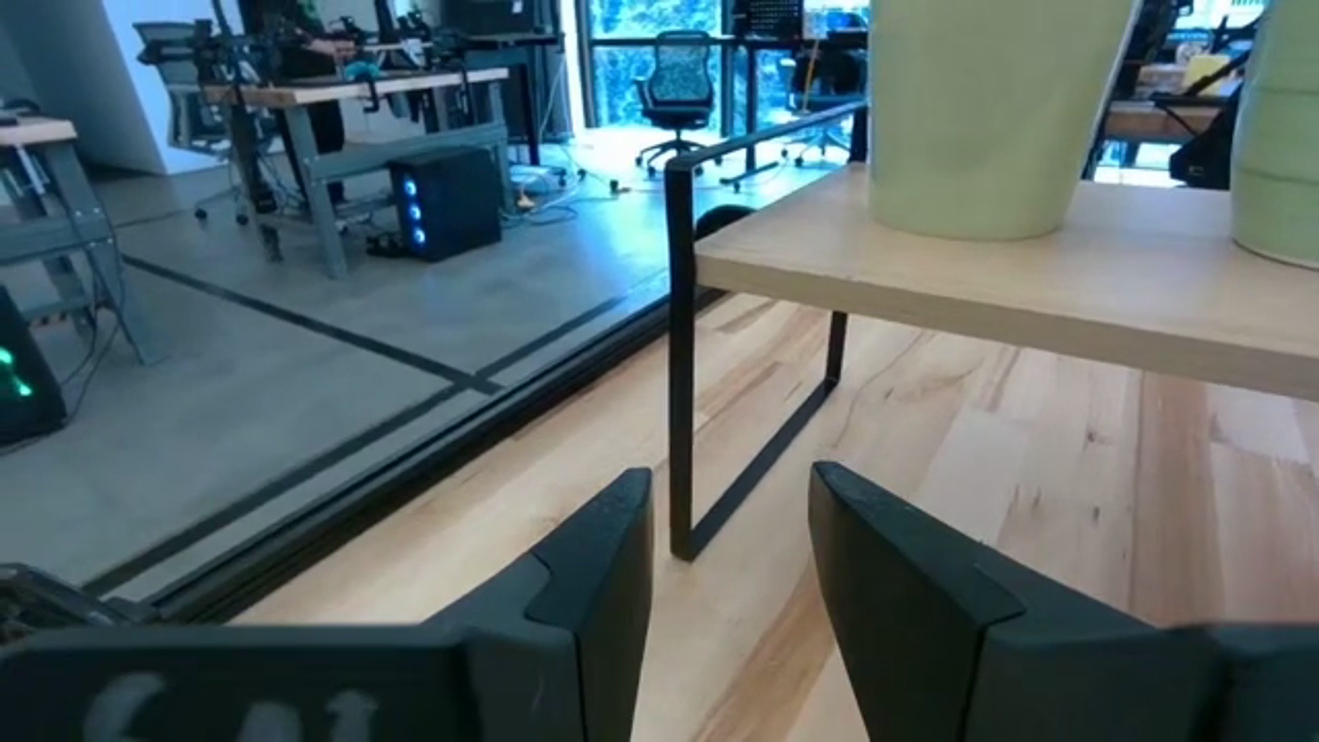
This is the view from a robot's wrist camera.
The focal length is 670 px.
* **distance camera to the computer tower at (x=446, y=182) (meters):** 3.18
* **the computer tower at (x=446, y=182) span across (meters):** 0.51
